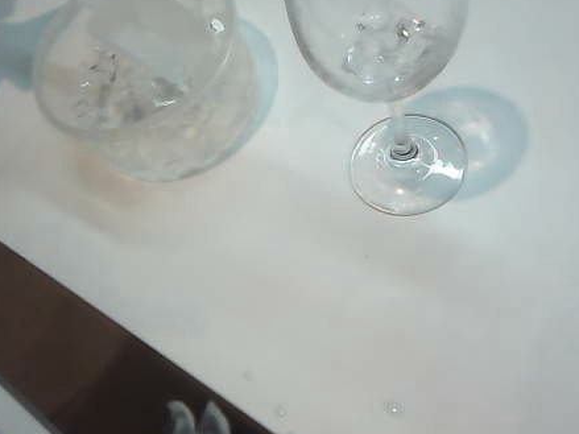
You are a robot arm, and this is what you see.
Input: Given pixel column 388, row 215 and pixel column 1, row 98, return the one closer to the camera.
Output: pixel column 388, row 215
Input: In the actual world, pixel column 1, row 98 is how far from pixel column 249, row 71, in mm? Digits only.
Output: 250
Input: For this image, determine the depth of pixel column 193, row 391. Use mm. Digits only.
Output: 370
